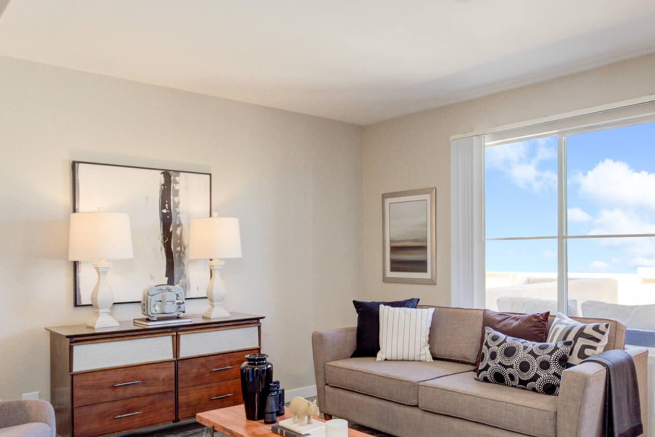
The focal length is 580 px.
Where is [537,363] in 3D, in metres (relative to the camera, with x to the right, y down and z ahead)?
(1.15, 0.79, 3.01)

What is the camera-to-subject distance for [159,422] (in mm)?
3823

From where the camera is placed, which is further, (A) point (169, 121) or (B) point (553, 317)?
(A) point (169, 121)

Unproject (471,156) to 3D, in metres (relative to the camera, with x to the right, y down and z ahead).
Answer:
(1.17, -0.49, 4.57)

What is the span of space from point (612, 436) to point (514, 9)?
2.20 m

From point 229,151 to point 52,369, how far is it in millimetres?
1977

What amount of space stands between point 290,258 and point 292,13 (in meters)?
2.42

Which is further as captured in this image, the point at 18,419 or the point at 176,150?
the point at 176,150

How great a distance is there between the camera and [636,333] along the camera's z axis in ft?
11.4

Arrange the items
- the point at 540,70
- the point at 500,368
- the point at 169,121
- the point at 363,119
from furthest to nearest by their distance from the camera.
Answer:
1. the point at 363,119
2. the point at 169,121
3. the point at 540,70
4. the point at 500,368

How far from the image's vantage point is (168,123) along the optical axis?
14.9 ft

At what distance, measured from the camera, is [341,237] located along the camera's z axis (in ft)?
17.7

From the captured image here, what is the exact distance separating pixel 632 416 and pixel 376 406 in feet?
5.04

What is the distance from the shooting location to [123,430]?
369cm

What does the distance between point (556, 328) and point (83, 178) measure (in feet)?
10.5

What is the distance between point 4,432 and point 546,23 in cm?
343

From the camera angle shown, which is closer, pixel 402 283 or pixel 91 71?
pixel 91 71

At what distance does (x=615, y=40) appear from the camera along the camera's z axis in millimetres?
3254

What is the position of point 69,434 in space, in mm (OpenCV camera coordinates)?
(-1480, 1271, 3603)

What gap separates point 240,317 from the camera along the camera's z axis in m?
4.25

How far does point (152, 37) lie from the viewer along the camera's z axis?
353 centimetres

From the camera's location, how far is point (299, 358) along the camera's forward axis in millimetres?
5046

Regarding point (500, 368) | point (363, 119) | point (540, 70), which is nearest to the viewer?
point (500, 368)
